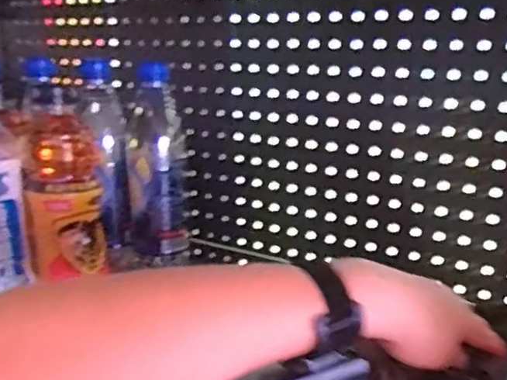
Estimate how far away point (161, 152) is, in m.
0.633
